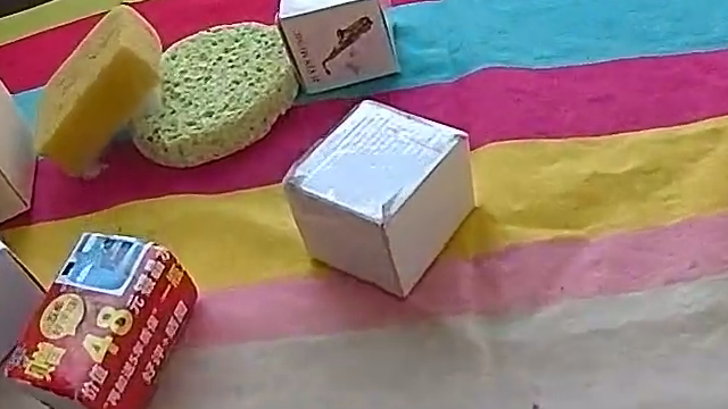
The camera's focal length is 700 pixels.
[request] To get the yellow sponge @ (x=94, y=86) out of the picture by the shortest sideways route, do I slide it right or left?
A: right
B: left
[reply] B
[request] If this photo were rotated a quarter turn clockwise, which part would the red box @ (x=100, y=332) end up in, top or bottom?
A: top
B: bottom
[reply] A
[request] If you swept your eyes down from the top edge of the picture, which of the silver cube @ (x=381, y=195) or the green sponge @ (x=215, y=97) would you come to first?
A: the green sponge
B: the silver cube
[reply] A
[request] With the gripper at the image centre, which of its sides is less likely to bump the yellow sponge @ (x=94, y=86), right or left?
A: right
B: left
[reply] A
